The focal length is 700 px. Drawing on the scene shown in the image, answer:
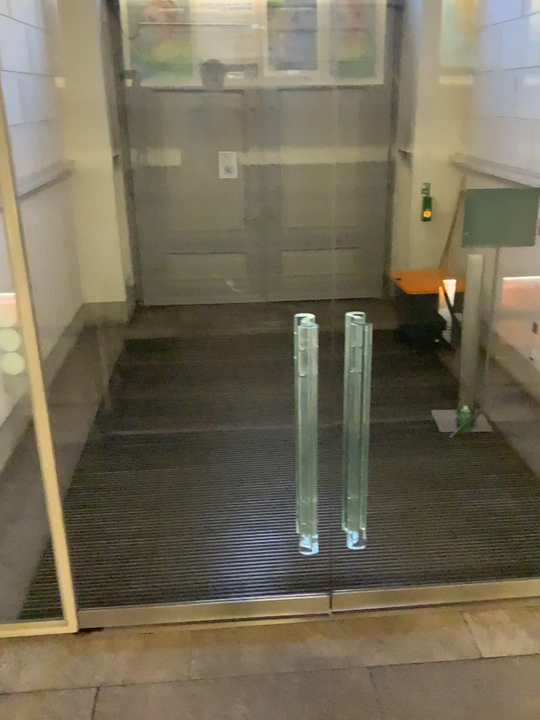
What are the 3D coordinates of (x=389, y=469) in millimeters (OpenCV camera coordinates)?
(826, 758, 4811)

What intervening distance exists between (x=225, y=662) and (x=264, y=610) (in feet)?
1.22

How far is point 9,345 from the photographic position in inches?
191

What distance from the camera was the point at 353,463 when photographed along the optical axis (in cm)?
488

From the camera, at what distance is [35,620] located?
11.4 ft

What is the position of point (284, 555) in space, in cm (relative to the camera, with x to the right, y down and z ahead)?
(8, 110, 397)

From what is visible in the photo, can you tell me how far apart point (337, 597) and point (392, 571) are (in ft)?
1.32

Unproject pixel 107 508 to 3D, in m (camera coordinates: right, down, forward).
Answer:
(-1.02, 0.94, 4.43)

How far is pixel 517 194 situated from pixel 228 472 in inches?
109

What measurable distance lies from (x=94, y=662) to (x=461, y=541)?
2087 mm

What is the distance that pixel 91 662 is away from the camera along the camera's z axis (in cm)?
323

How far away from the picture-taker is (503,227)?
15.9 ft

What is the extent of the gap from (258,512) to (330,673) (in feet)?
4.49

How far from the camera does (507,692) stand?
3.01 meters

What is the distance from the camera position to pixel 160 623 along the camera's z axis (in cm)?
346

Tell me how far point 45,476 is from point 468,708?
6.76 feet

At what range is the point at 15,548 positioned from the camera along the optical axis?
4032 mm

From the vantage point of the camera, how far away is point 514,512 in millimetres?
4269
